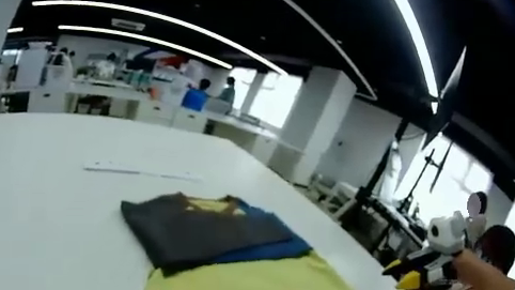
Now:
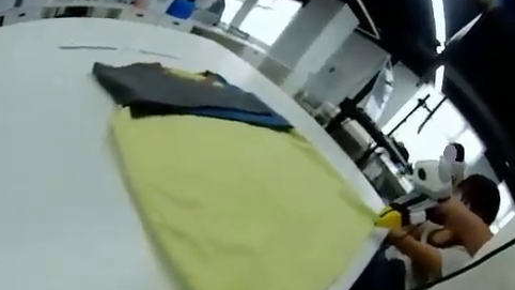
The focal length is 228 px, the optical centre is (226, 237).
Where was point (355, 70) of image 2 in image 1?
[361, 138]
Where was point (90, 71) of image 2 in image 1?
[117, 208]
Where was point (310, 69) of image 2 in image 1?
[320, 148]
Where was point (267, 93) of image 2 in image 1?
[285, 206]
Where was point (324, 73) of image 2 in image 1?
[333, 148]
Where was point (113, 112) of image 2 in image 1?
[147, 273]
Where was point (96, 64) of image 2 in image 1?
[123, 203]
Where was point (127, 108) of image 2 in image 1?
[159, 270]
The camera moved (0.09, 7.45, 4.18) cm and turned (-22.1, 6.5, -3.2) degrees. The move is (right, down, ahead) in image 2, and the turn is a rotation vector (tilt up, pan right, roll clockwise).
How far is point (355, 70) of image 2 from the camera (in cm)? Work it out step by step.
Match in image 1: (361, 138)
Lens distortion: too large to triangulate
Depth ≈ 293.7 cm
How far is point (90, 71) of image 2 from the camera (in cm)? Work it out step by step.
Match in image 1: (117, 208)
Lens distortion: too large to triangulate
Depth ≈ 22.4 cm
